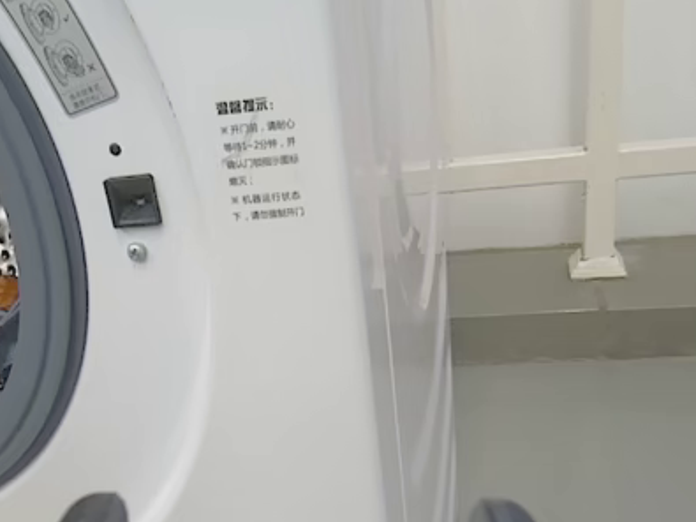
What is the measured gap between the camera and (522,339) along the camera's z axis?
44.02 inches

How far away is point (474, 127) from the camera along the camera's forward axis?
118.8 centimetres

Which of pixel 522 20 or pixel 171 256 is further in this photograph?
pixel 522 20

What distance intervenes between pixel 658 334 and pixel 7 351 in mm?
827

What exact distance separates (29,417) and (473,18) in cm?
87.8

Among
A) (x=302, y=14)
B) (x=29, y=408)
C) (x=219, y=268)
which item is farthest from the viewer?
(x=29, y=408)

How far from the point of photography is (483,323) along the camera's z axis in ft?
3.65

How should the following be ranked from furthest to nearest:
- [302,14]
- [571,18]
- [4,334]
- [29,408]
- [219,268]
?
[571,18], [4,334], [29,408], [219,268], [302,14]

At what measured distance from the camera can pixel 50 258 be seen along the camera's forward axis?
0.38 m

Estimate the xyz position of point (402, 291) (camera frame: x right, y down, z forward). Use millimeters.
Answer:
(28, 17, 441)

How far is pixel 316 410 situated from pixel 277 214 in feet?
0.29

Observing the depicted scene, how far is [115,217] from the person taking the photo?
1.204 ft

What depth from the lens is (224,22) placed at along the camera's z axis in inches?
12.43

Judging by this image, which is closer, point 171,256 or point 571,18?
point 171,256

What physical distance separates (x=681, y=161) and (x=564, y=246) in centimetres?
20.5

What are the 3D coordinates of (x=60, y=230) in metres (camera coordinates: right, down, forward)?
(-0.125, -0.013, 0.373)

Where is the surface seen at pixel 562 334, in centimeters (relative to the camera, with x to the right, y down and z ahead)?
(27.0, 9.7, 110.9)

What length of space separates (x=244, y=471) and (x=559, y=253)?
3.139 ft

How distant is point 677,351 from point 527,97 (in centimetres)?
37.4

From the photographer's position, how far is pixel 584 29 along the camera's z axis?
1133mm

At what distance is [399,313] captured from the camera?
16.68 inches

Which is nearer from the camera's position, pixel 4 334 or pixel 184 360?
pixel 184 360

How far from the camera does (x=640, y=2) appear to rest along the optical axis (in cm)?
113.6
